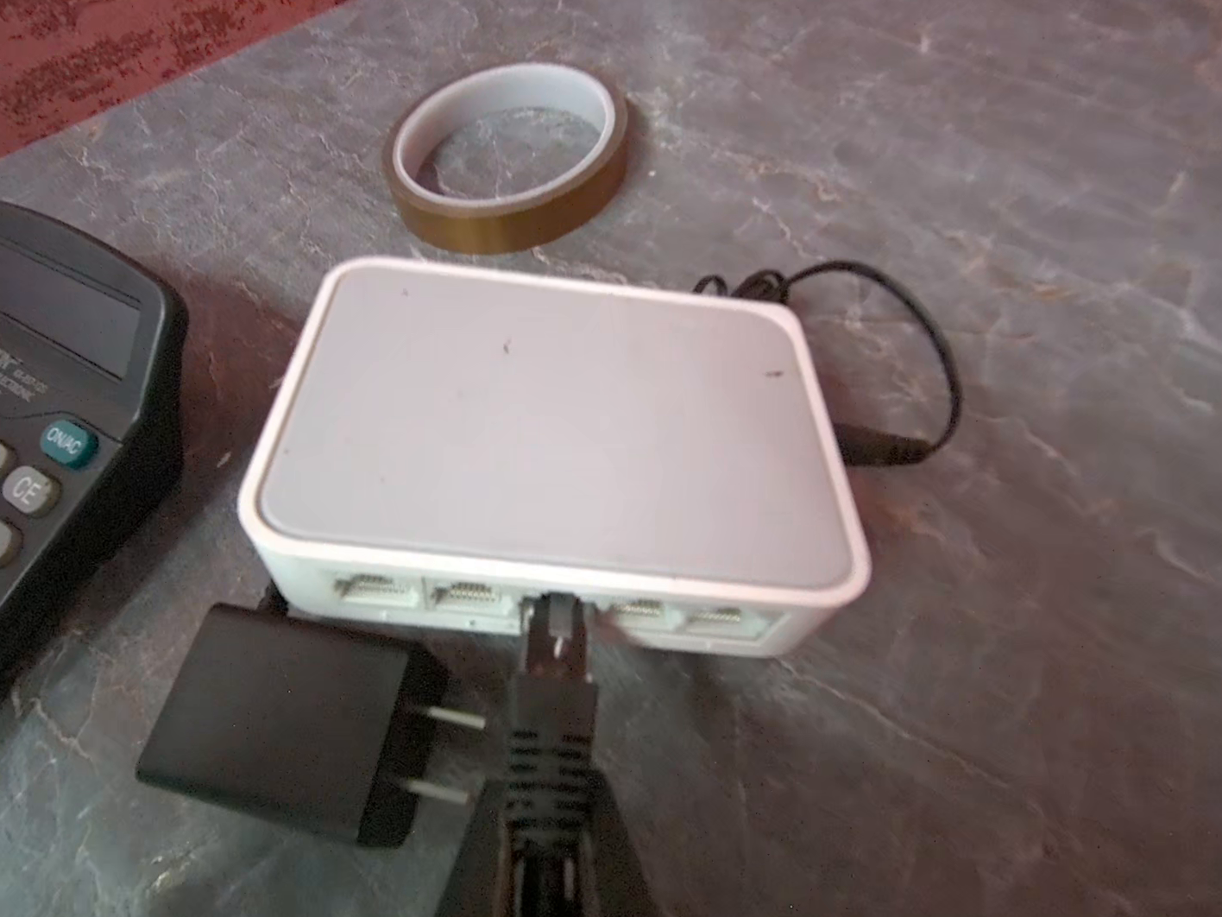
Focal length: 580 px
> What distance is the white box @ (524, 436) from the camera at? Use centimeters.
10.7cm.
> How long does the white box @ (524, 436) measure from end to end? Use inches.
4.1in.
